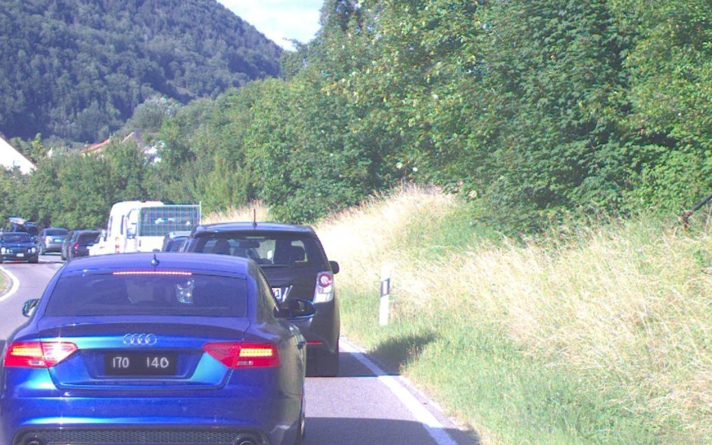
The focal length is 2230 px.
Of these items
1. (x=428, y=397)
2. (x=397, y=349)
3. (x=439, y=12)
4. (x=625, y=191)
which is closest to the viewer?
(x=428, y=397)

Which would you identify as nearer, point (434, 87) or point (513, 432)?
point (513, 432)

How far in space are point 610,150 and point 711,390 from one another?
2499cm

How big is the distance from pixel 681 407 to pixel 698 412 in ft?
4.24

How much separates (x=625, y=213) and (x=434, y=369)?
1727cm

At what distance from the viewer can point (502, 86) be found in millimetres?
46829

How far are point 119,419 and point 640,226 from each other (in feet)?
80.0

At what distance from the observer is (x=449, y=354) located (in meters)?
24.1

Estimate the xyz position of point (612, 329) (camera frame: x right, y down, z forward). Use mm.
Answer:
(2567, 1063, 22271)

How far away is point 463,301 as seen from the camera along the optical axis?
33.8 metres

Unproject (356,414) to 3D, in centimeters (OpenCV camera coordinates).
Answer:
(0, 160, 1868)

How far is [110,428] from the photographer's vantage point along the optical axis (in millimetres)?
12293

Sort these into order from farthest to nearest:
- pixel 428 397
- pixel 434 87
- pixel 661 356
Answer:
pixel 434 87 > pixel 428 397 > pixel 661 356

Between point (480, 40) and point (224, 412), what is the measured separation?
38.6 meters

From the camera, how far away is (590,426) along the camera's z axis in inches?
639

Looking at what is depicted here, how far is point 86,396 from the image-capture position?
12.4m

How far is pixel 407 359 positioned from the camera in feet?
86.6

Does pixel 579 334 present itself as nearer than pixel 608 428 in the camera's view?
No

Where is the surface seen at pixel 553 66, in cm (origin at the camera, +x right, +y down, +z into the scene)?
(371, -292, 4184)

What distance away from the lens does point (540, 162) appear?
41141 millimetres

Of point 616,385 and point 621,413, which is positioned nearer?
point 621,413

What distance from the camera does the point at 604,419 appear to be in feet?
54.1

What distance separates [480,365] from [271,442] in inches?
386
